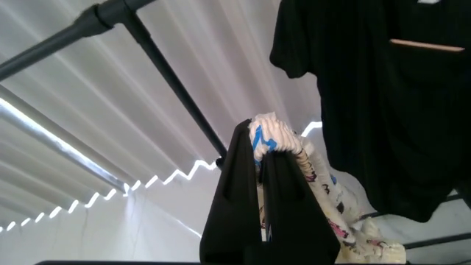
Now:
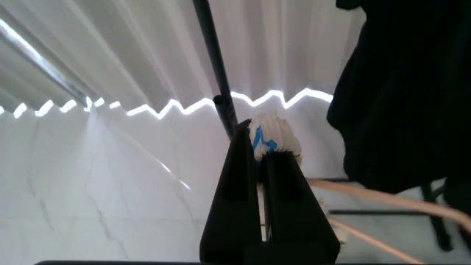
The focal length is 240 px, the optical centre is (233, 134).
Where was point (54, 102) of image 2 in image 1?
[99, 193]
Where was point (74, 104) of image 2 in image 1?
[115, 191]
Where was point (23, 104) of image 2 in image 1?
[76, 200]
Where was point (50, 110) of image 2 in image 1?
[96, 200]
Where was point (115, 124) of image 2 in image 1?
[151, 201]
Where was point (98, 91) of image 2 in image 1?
[135, 175]
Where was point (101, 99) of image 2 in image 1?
[137, 182]
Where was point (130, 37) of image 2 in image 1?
[152, 124]
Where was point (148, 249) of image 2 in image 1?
out of view
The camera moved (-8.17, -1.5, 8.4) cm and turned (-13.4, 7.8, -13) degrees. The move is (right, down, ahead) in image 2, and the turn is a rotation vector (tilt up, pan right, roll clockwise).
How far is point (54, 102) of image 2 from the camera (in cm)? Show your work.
Match in image 1: (99, 193)
Lens distortion: small
Corrected for the turn = (99, 193) rotated by (13.4, -7.8, 13) degrees = (51, 101)
Parallax in x = 51 - 54 = -3 px, too small to triangulate
Estimated depth ≈ 154.7 cm
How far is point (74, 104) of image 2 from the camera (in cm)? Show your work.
Match in image 1: (115, 191)
Lens distortion: small
Corrected for the turn = (115, 191) rotated by (13.4, -7.8, 13) degrees = (69, 103)
Parallax in x = 69 - 74 = -5 px, too small to triangulate
Estimated depth ≈ 155.7 cm
